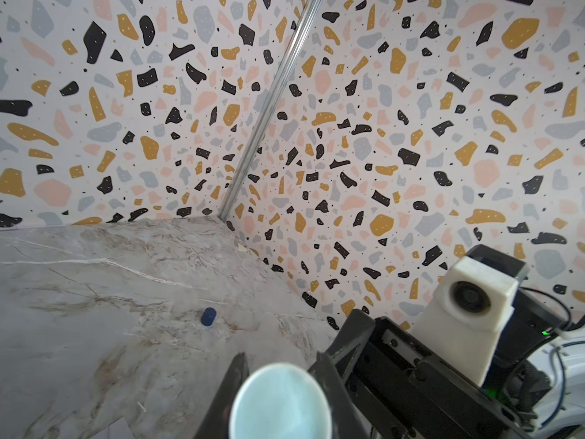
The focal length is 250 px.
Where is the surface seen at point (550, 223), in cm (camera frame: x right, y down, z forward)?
(57.7, 1.0, 56.9)

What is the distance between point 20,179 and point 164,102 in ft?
0.986

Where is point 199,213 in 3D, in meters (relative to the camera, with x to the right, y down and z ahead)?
(-0.327, -0.017, 0.854)

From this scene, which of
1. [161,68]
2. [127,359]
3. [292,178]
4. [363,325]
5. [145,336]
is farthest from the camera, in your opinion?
[292,178]

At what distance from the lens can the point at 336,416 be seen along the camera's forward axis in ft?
0.212

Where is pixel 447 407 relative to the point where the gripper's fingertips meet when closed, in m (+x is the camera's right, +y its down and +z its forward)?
(0.103, 0.058, 0.064)

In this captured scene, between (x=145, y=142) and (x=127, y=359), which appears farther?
(x=145, y=142)

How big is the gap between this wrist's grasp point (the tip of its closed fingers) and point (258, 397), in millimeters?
36

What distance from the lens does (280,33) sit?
2.364 feet

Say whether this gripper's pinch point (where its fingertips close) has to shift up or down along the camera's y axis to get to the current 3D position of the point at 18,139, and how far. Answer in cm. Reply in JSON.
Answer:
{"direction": "up", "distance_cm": 18.2}

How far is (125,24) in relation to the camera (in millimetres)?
446

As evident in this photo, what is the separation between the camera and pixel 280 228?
0.853 m

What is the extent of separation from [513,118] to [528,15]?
0.659 feet

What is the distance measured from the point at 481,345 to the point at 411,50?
728 millimetres

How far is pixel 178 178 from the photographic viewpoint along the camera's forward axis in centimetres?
70.7

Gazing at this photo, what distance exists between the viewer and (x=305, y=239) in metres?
0.815

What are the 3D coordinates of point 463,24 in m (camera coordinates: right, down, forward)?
(0.408, -0.434, 0.624)

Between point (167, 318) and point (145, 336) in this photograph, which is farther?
point (167, 318)

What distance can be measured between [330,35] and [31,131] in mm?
736

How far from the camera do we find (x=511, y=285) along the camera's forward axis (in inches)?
5.49

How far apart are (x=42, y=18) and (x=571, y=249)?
1.053 meters

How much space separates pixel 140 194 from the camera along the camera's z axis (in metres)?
0.640

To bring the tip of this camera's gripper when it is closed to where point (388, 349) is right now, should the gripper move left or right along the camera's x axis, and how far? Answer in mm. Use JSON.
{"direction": "right", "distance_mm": 82}

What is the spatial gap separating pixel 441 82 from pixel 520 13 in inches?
7.04

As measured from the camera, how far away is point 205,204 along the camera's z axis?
0.852 m

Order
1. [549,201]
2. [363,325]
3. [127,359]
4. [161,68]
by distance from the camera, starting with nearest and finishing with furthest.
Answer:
1. [363,325]
2. [127,359]
3. [161,68]
4. [549,201]

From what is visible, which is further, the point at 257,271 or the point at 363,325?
the point at 257,271
